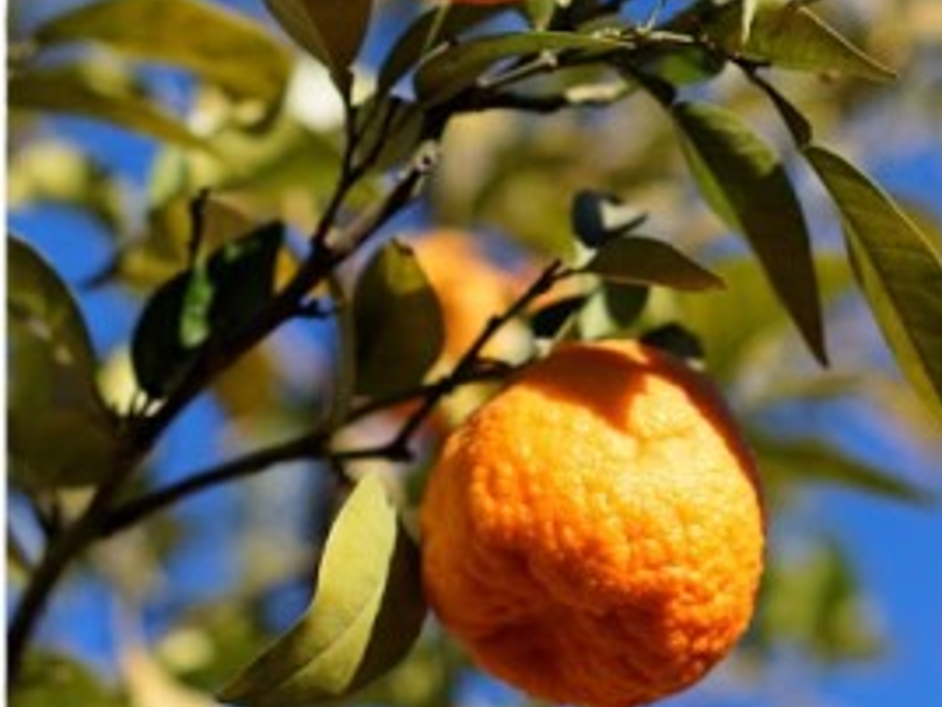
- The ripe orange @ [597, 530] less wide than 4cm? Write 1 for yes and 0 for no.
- 0
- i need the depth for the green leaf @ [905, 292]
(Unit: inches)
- Depth: 25.7in.
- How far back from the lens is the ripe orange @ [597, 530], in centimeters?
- About 63.8cm.
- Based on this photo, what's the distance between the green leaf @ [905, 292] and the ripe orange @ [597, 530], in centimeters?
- Looks like 7.6cm.
